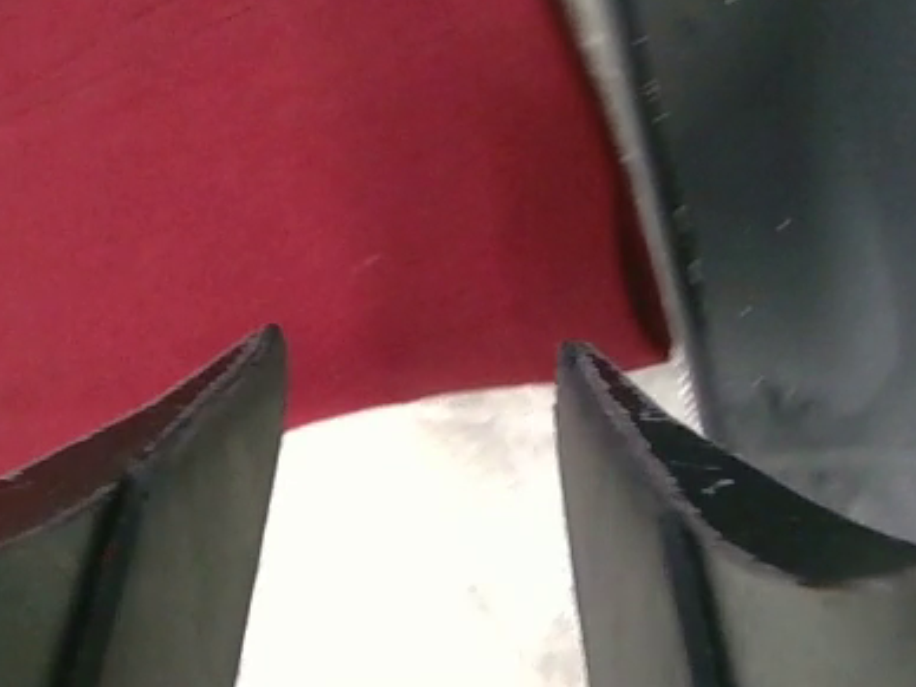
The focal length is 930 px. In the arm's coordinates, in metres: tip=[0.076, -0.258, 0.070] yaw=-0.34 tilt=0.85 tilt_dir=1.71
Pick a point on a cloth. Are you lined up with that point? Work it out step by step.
Cloth: at (135, 36)
Where the gripper would land if lowered vertically: (559, 294)
Error right in the picture ≈ -0.120 m
Error up in the picture ≈ 0.058 m
Picture right, in the arm's axes = (cos(yaw), sin(yaw)) = (cos(-0.34), sin(-0.34)) = (0.943, -0.333)
Picture up, in the arm's axes = (-sin(yaw), cos(yaw)) = (0.333, 0.943)
Move = error right × picture right + error up × picture up = -0.120 × (0.943, -0.333) + 0.058 × (0.333, 0.943) = (-0.094, 0.095) m
Target = tip + move = (0.076, -0.258) + (-0.094, 0.095) = (-0.018, -0.163) m
Distance to move = √((-0.094)² + 0.095²) = 0.134 m
Lined up (within 0.02 m)? 0.134 ≥ 0.02, so no
